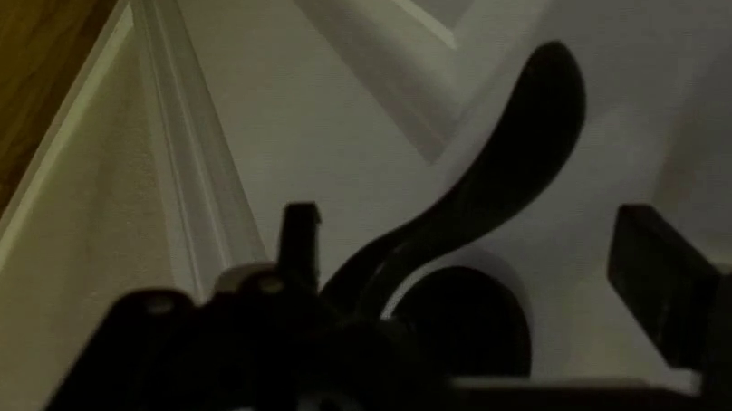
1. Given pixel [201, 272] and pixel [250, 86], return the one farther from the camera.
pixel [250, 86]
2. How far apart are pixel [250, 86] and pixel [587, 209] in real space, point to point? A rough figure will do.
32 cm
3. Pixel [587, 209] — depth? A rough figure will do.
22 cm
4. Report the depth value at pixel [168, 48]. A rough figure will do.
67 cm
